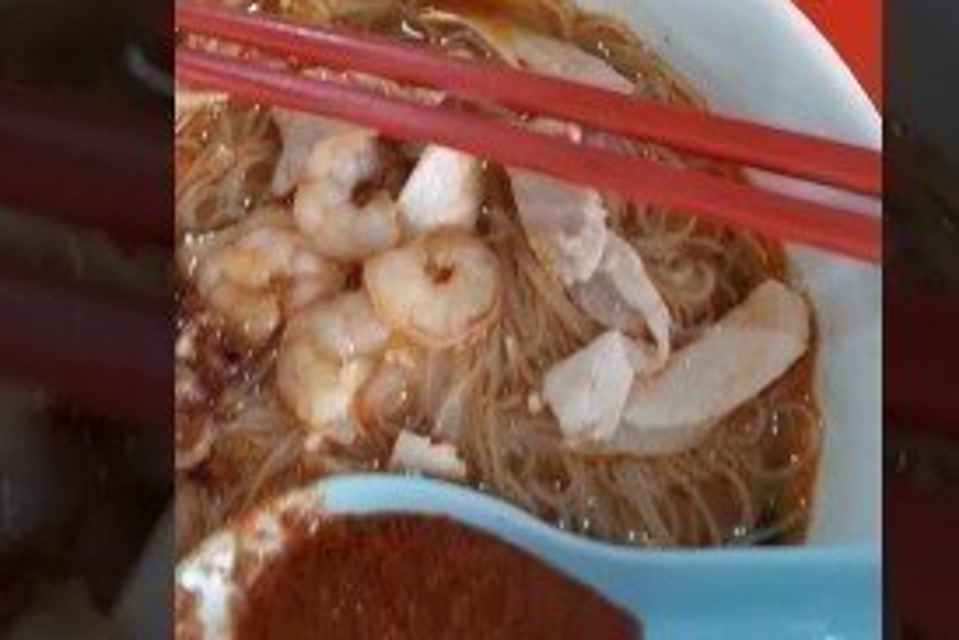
Operator: The cooked shrimp at 330,361 is how far from the camera? I need it in cm. Just the number.
Robot: 53.3
Operator: what is distance between the cooked shrimp at 330,361 and the red chopstick at 551,96
I need it in cm. Just the number.
Robot: 6.0
Operator: depth of the red chopstick at 551,96
I need it in cm. Just the number.
Robot: 52.9
